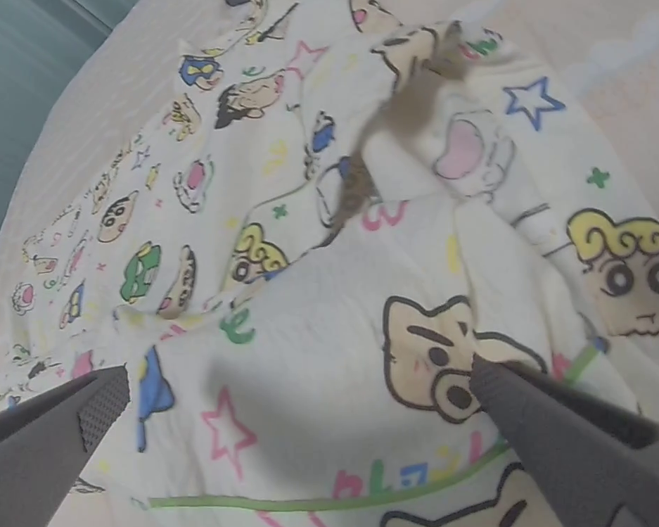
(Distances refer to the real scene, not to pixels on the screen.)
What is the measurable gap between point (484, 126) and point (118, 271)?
265 millimetres

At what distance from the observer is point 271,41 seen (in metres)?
0.236

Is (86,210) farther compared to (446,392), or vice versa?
(86,210)

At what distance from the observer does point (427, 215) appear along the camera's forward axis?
4.56 inches

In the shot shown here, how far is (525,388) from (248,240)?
131 mm

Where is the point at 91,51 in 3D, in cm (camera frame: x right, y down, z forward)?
(-104.0, -88.9, 119.9)

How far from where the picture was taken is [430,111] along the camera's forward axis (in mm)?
148

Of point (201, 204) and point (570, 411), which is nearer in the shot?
point (570, 411)

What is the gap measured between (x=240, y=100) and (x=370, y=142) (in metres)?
0.133

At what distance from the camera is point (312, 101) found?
160 millimetres

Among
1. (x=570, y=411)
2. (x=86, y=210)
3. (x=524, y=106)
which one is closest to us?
(x=570, y=411)

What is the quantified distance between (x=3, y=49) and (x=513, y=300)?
1.948 meters

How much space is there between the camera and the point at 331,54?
0.163 m

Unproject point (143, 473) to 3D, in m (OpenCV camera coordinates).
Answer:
(-0.072, 0.089, 0.131)

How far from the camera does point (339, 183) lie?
145mm

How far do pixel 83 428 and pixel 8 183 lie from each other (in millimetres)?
2418

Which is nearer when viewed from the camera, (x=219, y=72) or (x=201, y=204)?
(x=201, y=204)

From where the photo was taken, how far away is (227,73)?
9.89 inches

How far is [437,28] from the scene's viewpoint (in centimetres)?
12.4

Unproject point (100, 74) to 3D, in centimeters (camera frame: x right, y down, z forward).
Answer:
(-56.8, -45.0, 71.3)

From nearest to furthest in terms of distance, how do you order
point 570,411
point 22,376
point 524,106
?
1. point 570,411
2. point 524,106
3. point 22,376

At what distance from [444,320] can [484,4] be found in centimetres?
16.5

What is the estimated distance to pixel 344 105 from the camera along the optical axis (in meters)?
0.143
